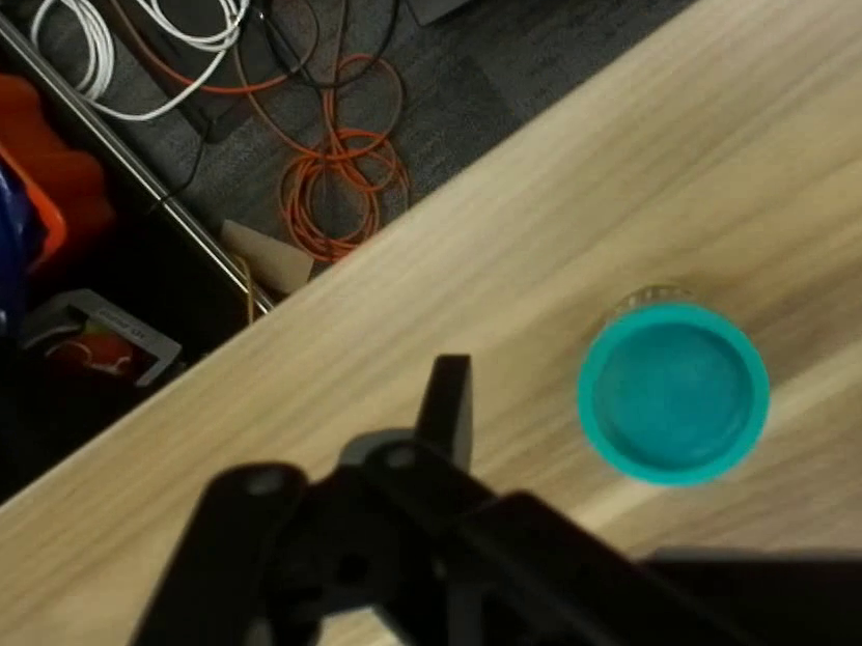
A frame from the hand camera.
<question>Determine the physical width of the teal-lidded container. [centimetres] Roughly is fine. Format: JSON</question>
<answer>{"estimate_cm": 5}</answer>
